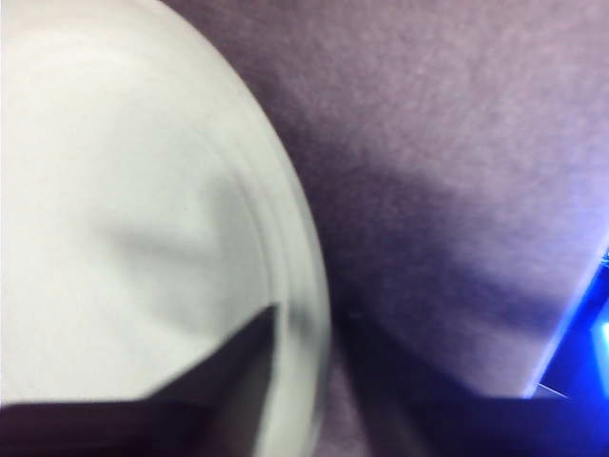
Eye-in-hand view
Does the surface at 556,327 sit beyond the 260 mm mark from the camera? no
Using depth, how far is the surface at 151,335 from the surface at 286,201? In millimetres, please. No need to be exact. around 79 mm
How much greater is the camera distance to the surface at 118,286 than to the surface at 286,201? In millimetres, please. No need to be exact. around 36 mm
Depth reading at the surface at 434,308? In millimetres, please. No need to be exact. around 121 mm
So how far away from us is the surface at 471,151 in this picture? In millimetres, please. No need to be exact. around 110 mm
